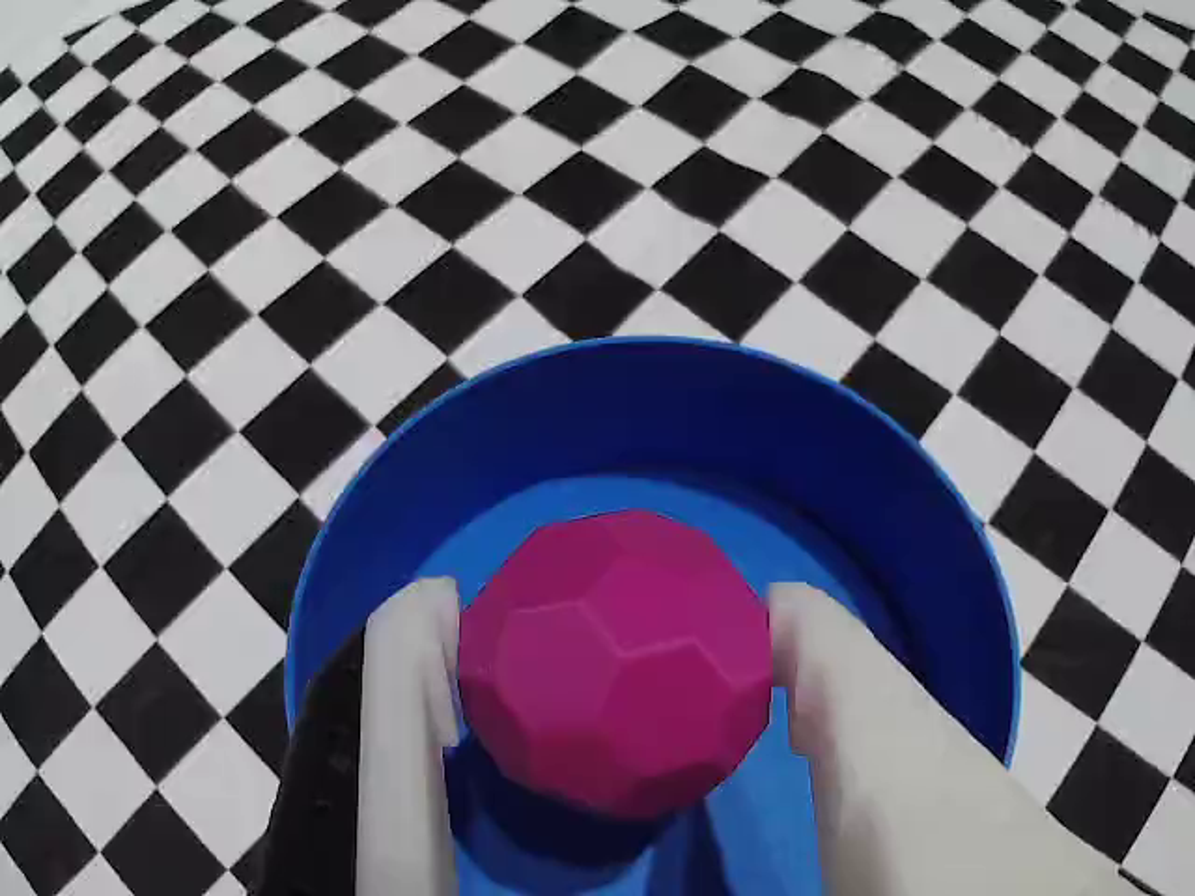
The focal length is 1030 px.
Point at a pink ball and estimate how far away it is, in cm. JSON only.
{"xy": [617, 648], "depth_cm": 10.4}
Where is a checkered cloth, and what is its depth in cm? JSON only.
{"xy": [288, 215], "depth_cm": 21.1}
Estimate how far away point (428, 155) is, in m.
0.222
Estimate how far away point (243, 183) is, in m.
0.216
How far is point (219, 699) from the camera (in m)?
0.158
